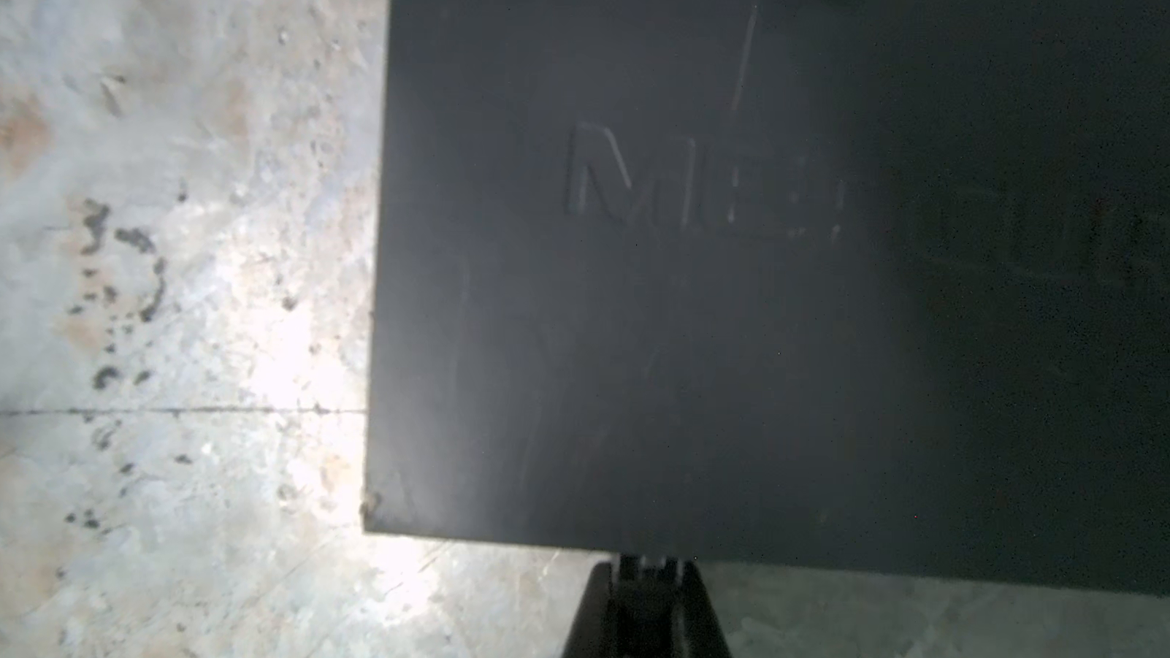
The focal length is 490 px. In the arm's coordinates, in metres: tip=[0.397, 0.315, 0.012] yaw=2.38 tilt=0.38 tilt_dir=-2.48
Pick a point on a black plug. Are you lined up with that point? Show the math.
Black plug: at (646, 605)
Going straight down, the gripper lands at: (637, 588)
Error right in the picture: about 0.000 m
Error up in the picture: about 0.006 m (as if seen from straight overhead; perspective puts the point's pixel below the landing spot)
Picture right, in the arm's axes = (cos(yaw), sin(yaw)) = (cos(2.38), sin(2.38)) = (-0.724, 0.690)
Picture up, in the arm's axes = (-sin(yaw), cos(yaw)) = (-0.690, -0.724)
Move = error right * picture right + error up * picture up = 0.000 * (-0.724, 0.690) + 0.006 * (-0.690, -0.724) = (-0.004, -0.004) m
Goal = tip + move = (0.397, 0.315) + (-0.004, -0.004) = (0.393, 0.311) m
Length of the move = sqrt((-0.004)^2 + (-0.004)^2) = 0.006 m
Lined up (within 0.02 m)? 0.006 < 0.02, so yes
